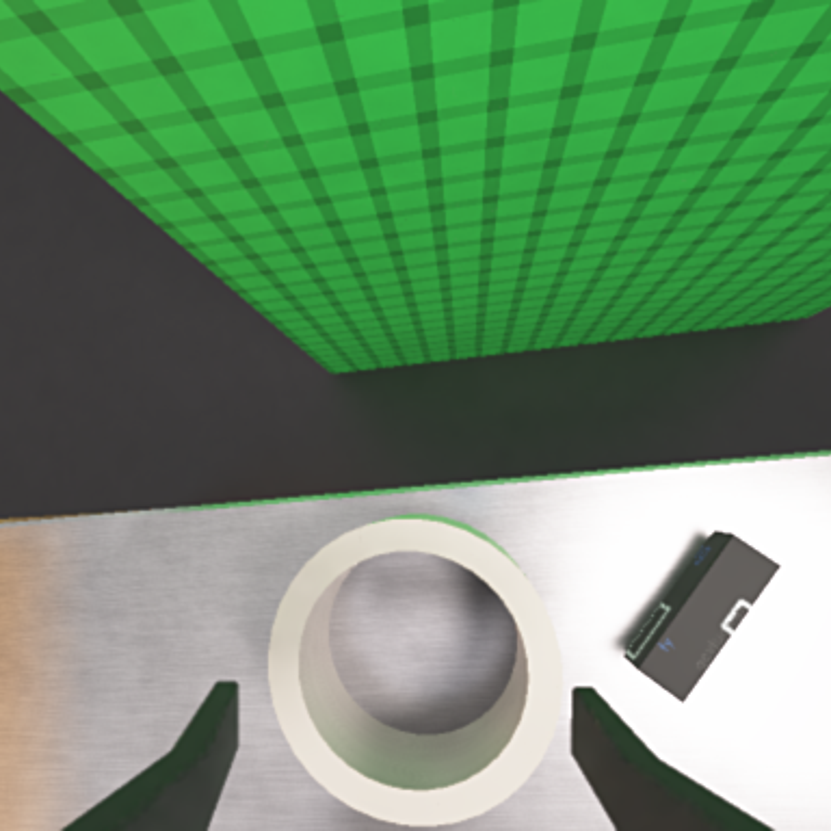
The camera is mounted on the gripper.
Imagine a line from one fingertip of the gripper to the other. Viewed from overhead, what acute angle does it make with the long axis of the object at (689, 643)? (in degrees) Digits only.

55

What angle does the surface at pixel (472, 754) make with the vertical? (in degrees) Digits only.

0

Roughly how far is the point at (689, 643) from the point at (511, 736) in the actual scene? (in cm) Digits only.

7

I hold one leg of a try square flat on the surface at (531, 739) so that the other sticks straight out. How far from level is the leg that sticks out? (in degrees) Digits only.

90

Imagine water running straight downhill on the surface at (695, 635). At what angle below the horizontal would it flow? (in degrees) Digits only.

0

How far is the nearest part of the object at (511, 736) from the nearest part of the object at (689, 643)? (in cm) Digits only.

3

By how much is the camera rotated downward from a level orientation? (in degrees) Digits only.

82

